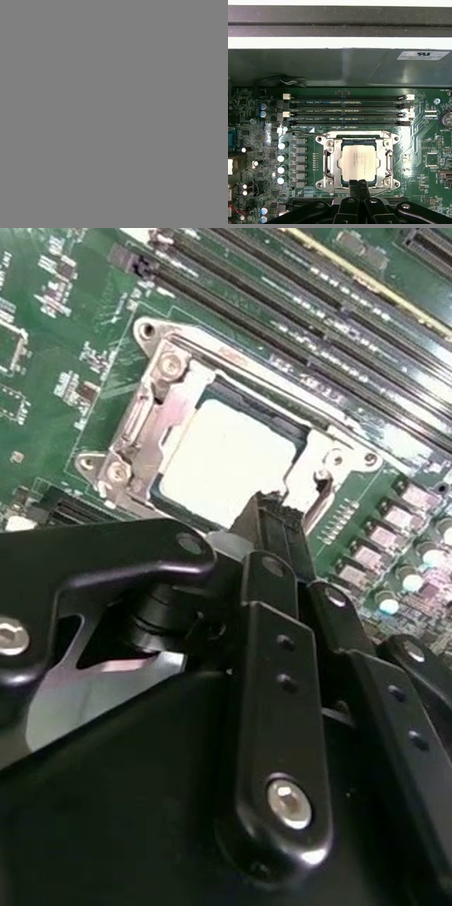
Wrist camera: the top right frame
How far does the camera sit from the silvery-grey square cpu located at x=358, y=161? (Unit: inches)
Answer: About 8.5in from the camera.
How far does the camera sit from the green circuit board located at x=429, y=135? (Unit: inches)
Answer: About 8.9in from the camera.
How far does the camera sit from the thin square metal cpu cover located at x=330, y=161? (Unit: inches)
Answer: About 8.6in from the camera.
